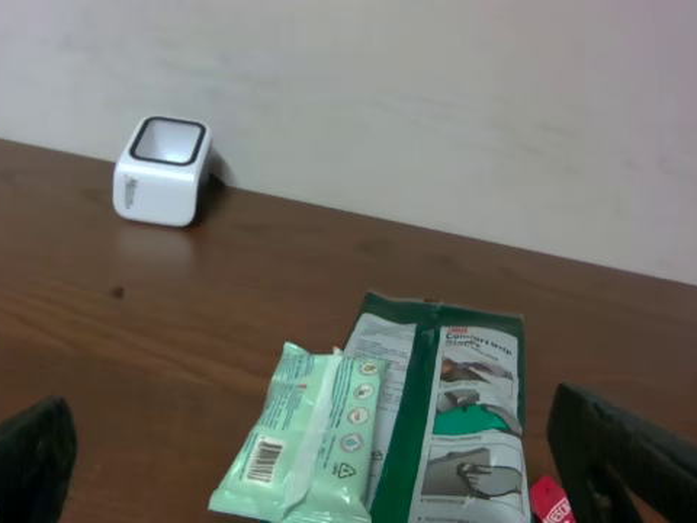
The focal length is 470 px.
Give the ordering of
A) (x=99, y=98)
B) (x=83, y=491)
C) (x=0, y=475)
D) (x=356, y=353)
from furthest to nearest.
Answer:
1. (x=99, y=98)
2. (x=356, y=353)
3. (x=83, y=491)
4. (x=0, y=475)

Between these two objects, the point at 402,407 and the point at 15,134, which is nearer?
the point at 402,407

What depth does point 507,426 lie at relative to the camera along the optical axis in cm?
28.4

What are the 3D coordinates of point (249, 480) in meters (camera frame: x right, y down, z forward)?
(-0.054, 0.117, 0.248)

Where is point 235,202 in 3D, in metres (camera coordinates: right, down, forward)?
(-0.144, -0.074, 0.587)

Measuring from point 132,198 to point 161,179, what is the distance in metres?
0.041

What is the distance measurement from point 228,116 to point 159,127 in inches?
3.86

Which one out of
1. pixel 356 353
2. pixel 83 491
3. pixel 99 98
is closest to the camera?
pixel 83 491

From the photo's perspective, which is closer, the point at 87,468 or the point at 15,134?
the point at 87,468

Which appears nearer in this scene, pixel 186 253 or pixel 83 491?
pixel 83 491

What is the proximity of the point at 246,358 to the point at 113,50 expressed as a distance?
44.0 centimetres

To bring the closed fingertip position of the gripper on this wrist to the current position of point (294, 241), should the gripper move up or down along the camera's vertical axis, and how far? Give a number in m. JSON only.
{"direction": "up", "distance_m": 0.056}

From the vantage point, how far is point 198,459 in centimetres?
27.1

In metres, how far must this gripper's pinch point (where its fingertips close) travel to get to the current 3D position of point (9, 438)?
0.051

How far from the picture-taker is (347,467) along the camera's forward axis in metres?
0.247

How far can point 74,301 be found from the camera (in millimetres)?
364

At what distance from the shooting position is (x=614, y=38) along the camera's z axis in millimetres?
509

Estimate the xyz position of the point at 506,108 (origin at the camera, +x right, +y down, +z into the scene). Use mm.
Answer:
(176, -173, 550)

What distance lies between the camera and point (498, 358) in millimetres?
362

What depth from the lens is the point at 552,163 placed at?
57.7cm

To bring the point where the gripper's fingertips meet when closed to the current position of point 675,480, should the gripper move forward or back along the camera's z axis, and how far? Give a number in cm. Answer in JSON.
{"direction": "back", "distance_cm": 2.5}

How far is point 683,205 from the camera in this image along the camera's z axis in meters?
0.591

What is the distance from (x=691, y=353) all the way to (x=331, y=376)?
39.2 centimetres

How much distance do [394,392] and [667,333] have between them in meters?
0.356

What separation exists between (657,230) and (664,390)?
25.4cm

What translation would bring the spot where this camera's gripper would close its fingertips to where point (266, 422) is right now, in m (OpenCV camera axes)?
(-0.040, 0.062, 0.184)

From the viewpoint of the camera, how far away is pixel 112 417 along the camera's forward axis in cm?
28.1
